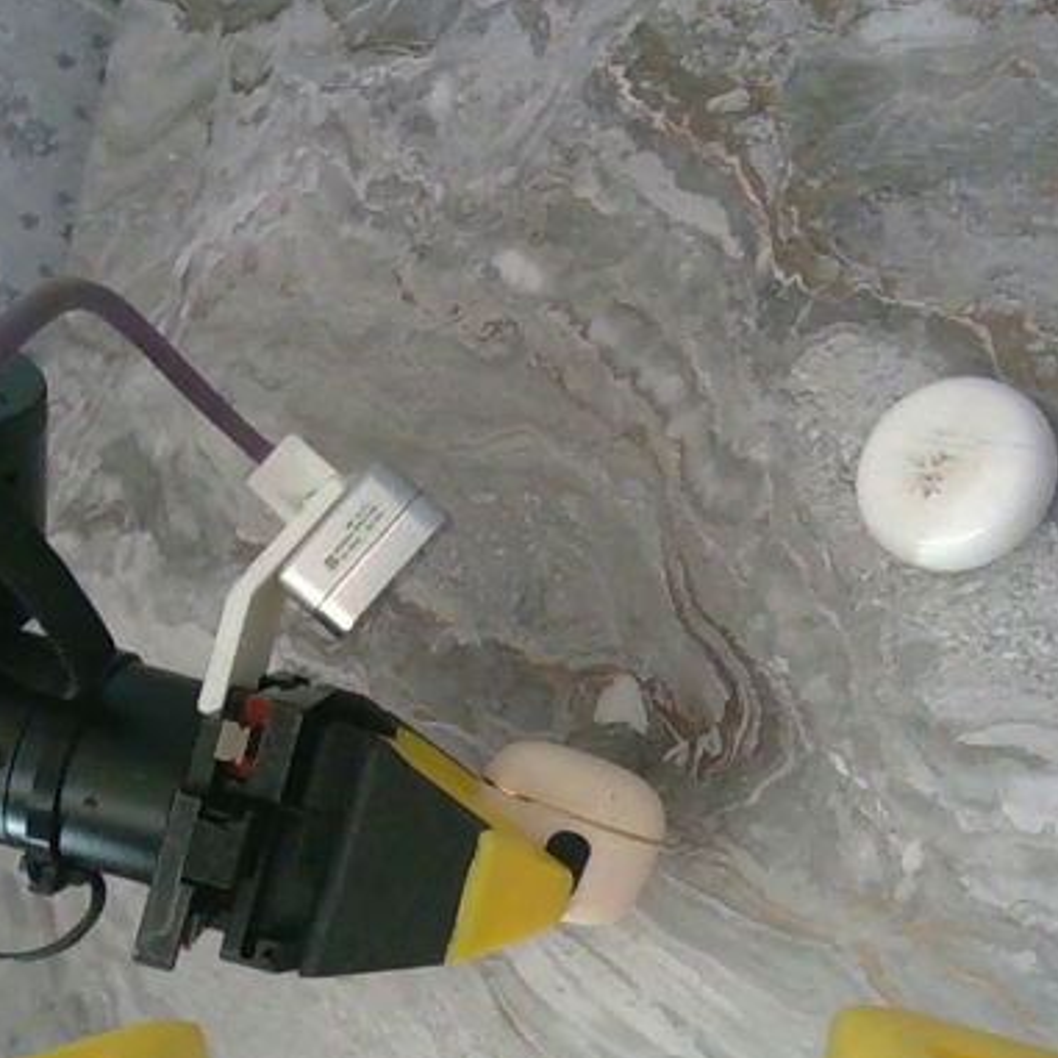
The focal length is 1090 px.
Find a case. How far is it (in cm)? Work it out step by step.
Location: (601, 815)
Edge pixels: (526, 741), (637, 894)
Size in pixels = sqrt((637 - 526)**2 + (894 - 741)**2) = 189 px
Real size ~ 5.1 cm
Distance from the camera = focal length * real size / size in pixels = 1090 * 5.1 / 189 = 29.4 cm
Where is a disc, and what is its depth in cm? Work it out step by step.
Location: (956, 473)
Edge pixels: (883, 547), (1031, 400)
Size in pixels = sqrt((1031 - 883)**2 + (547 - 400)**2) = 209 px
Real size ~ 4.9 cm
Distance from the camera = focal length * real size / size in pixels = 1090 * 4.9 / 209 = 25.6 cm
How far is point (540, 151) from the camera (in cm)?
41.8
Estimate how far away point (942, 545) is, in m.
0.271
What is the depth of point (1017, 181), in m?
0.288
